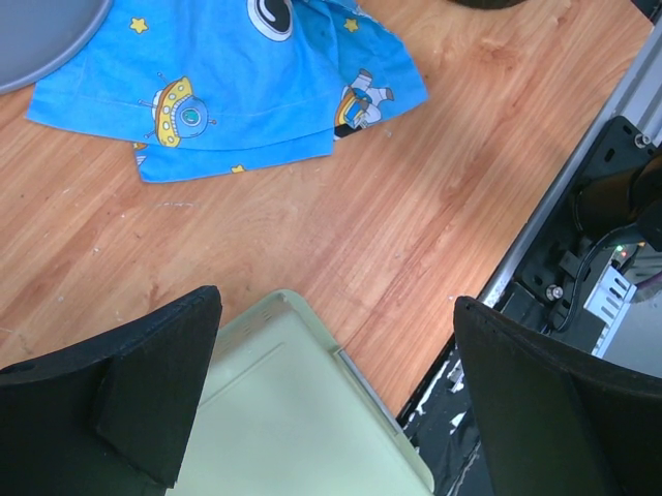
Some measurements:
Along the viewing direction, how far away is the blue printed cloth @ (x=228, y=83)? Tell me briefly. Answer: 287 millimeters.
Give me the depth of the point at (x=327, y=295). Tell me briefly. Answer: The camera is 315 millimeters from the point at (x=327, y=295).
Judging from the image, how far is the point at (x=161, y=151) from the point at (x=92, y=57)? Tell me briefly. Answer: Approximately 82 millimeters.
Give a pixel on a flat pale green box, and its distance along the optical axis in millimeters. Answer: (x=279, y=424), 219 millimeters
